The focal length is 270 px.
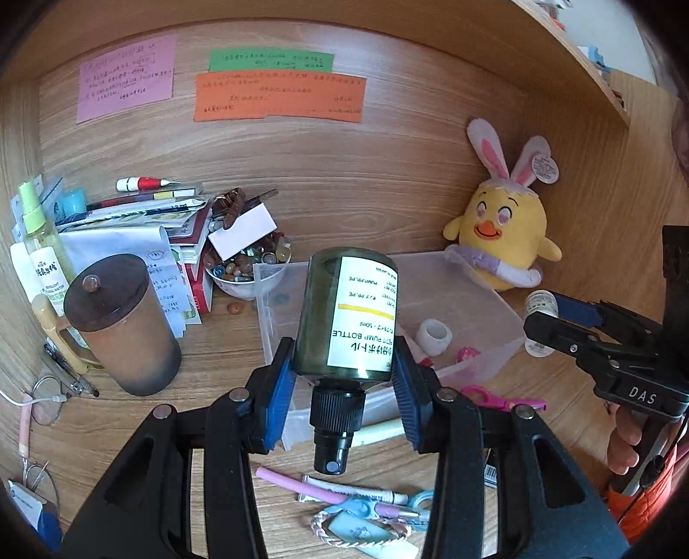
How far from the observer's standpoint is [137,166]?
0.772ft

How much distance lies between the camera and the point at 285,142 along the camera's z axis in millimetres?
292

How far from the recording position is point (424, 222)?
17.18 inches

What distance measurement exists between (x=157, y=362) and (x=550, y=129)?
62.1 cm

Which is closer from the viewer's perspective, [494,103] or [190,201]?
[190,201]

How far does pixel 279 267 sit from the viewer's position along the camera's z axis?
0.264 m

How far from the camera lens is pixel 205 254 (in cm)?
28.3

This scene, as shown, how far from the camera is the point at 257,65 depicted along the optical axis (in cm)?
21.8

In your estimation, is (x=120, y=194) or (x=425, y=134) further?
(x=425, y=134)

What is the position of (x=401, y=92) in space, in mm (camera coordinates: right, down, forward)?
(76, -249, 288)

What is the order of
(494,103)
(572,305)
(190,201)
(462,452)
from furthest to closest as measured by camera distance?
(494,103), (190,201), (572,305), (462,452)

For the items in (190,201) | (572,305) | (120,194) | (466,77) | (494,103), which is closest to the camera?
(572,305)

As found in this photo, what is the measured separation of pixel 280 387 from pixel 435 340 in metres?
0.220

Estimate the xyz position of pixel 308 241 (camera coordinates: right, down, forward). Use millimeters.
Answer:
(-53, -56, 386)

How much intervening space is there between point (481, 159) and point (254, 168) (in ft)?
1.143

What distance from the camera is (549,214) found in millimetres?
345

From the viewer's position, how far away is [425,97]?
299 mm

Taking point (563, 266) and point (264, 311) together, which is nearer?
point (264, 311)

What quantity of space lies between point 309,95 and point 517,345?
0.363 metres

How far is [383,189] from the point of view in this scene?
1.229 ft

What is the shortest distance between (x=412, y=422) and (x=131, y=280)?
0.687 feet

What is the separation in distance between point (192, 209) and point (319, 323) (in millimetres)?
188

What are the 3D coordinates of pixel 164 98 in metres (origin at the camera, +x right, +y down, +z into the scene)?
(-0.206, -0.206, 0.200)
